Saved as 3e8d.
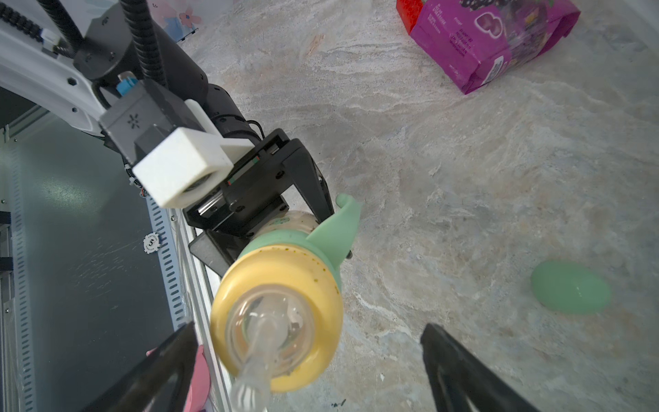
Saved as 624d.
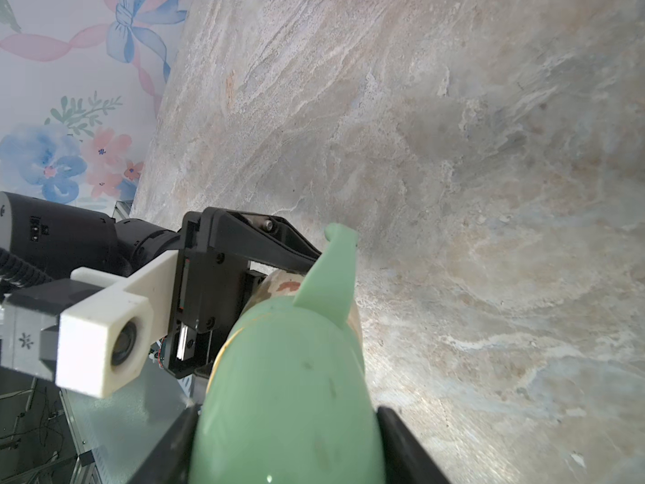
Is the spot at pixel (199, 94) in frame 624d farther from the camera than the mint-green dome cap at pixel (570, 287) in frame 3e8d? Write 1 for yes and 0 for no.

1

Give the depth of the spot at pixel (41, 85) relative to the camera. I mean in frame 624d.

48.9 centimeters

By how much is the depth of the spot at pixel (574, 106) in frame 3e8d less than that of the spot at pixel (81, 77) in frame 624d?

19.0 centimeters

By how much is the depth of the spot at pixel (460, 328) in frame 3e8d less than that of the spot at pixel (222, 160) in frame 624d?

14.6 centimeters

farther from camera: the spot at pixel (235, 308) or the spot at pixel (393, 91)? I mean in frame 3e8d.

the spot at pixel (393, 91)

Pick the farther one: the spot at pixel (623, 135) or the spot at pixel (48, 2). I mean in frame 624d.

the spot at pixel (48, 2)

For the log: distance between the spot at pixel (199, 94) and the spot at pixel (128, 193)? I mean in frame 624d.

32.0 centimeters

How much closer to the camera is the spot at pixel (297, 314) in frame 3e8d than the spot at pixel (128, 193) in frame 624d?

58.6 centimeters

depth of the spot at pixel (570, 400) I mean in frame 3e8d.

28.4 centimeters

